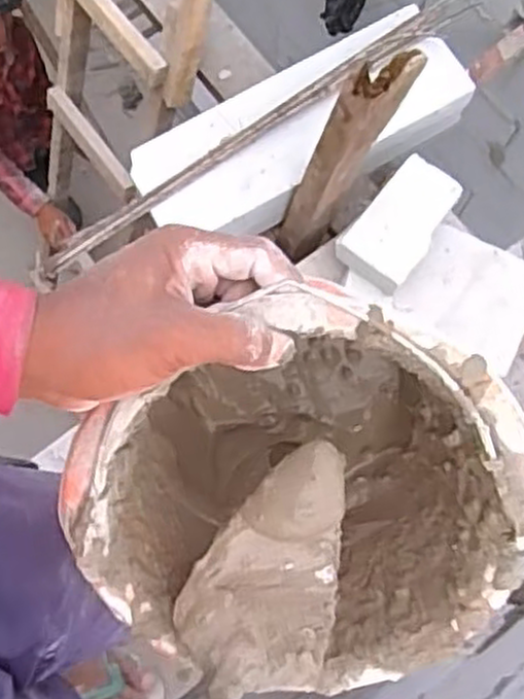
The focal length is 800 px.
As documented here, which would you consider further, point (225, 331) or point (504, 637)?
point (504, 637)

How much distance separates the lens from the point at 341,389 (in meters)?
0.586

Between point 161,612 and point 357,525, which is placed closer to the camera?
point 161,612

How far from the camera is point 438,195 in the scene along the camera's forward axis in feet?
4.135

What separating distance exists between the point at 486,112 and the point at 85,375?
183.1 centimetres

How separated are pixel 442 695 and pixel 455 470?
0.762 meters

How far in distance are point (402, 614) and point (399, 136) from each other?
3.430 ft

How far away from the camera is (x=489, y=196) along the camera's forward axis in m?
2.165

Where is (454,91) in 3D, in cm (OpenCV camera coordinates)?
(33.1, -44.5, 135.1)

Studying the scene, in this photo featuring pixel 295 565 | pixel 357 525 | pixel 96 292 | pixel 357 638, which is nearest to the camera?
pixel 96 292

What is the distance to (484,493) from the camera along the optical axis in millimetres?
453

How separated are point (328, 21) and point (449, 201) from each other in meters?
1.056

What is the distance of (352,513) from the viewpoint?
57.1cm

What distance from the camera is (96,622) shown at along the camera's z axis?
0.629 m

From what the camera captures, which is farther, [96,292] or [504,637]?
[504,637]

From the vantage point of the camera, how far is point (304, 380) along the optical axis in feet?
1.939

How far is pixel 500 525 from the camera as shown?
1.451ft

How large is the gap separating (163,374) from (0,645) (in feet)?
0.923

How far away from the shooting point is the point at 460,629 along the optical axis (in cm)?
47.9

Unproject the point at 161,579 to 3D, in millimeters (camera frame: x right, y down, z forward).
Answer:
(-62, 139, 502)

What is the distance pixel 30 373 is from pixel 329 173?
0.871 metres

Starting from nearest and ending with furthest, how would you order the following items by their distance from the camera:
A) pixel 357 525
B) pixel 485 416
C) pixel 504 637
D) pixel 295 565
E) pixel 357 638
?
pixel 485 416
pixel 295 565
pixel 357 638
pixel 357 525
pixel 504 637

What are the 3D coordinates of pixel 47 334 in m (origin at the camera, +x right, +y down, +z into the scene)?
(-0.099, -0.008, 0.365)
